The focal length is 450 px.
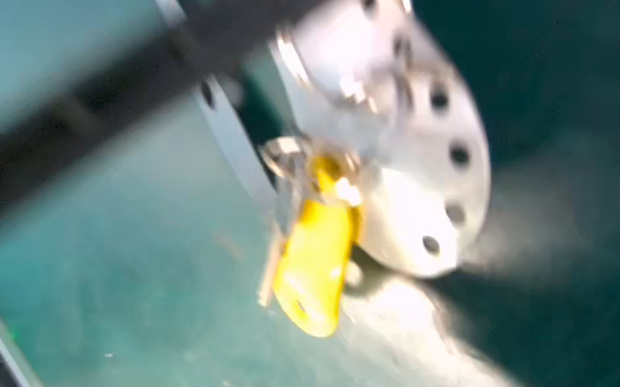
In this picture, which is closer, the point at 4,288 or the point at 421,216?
the point at 421,216

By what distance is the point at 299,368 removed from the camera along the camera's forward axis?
0.148 meters

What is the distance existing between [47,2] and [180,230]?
13.4 centimetres

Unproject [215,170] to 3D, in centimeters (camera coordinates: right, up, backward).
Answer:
(-3.4, 0.8, -15.4)

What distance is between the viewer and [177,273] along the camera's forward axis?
179 millimetres

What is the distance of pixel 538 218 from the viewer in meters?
0.098

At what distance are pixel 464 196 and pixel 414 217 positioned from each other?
0.039ft

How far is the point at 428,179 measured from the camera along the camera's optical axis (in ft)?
0.269

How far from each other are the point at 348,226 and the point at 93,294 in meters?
0.182

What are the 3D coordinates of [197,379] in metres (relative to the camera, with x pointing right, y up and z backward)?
(-0.047, -0.070, -0.184)

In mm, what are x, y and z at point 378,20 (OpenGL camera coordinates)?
(11, 27, -74)

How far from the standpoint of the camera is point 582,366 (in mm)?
100

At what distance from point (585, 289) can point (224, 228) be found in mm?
103

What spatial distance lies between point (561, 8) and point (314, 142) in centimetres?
5.2

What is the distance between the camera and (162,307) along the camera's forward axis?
0.622 ft

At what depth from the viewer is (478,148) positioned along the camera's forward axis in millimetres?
74

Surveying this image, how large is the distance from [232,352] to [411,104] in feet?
0.402

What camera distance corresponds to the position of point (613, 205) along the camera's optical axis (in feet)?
0.298

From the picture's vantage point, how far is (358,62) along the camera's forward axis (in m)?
0.079

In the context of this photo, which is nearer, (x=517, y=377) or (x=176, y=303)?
(x=517, y=377)

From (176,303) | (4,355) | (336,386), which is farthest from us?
(4,355)

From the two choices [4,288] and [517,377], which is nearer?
[517,377]

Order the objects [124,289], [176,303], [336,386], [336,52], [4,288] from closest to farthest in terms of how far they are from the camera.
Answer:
1. [336,52]
2. [336,386]
3. [176,303]
4. [124,289]
5. [4,288]
